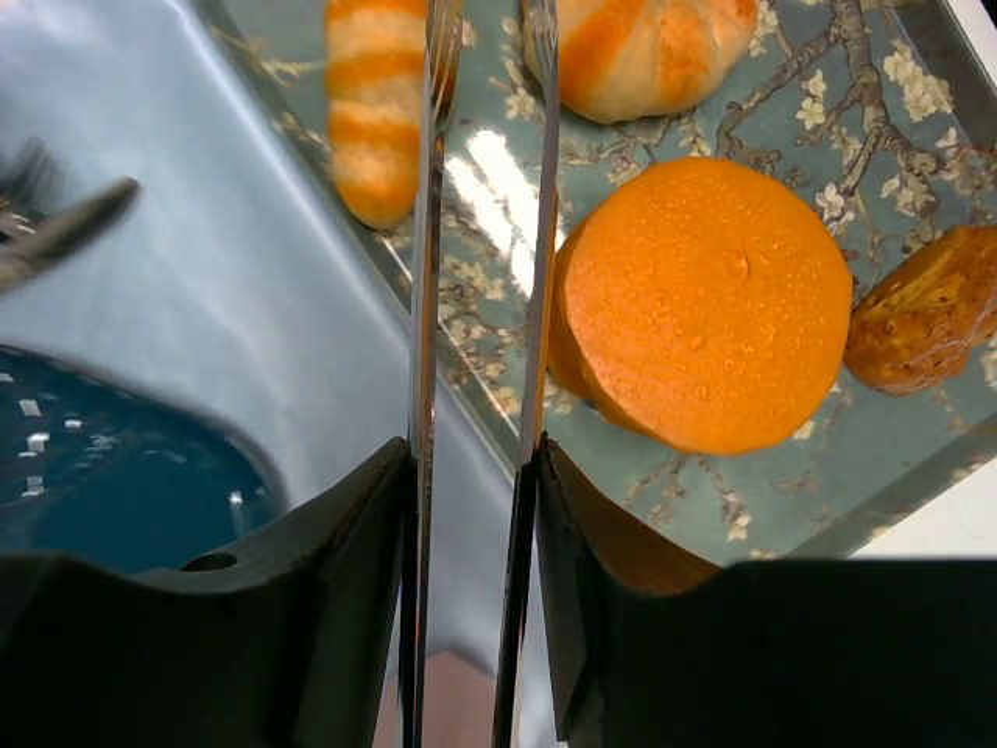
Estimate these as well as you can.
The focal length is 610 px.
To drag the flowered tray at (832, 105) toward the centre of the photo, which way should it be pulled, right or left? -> Left.
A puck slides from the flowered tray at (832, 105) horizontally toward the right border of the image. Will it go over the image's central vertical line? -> No.
